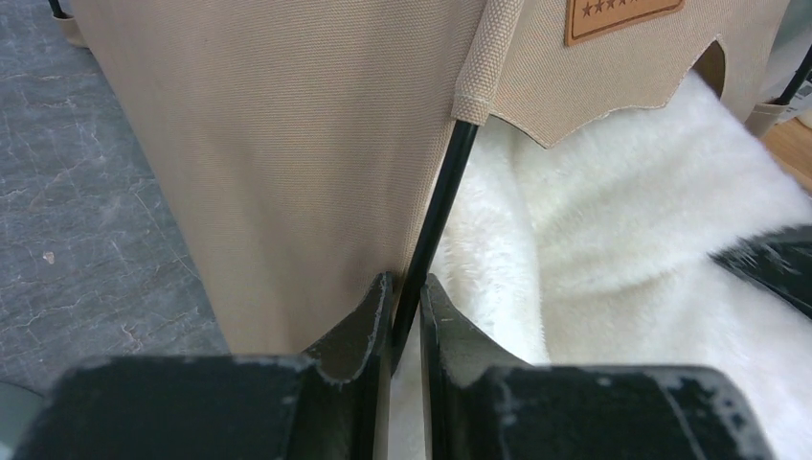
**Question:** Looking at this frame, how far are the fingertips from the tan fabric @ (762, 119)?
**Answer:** 10 inches

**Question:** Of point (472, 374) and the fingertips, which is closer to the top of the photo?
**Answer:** the fingertips

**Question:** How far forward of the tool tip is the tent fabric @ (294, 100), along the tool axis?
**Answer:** 2 inches

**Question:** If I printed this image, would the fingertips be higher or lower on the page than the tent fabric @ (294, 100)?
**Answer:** lower

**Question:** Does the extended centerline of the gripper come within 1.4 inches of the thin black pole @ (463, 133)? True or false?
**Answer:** false

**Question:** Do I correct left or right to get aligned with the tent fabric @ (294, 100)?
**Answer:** left

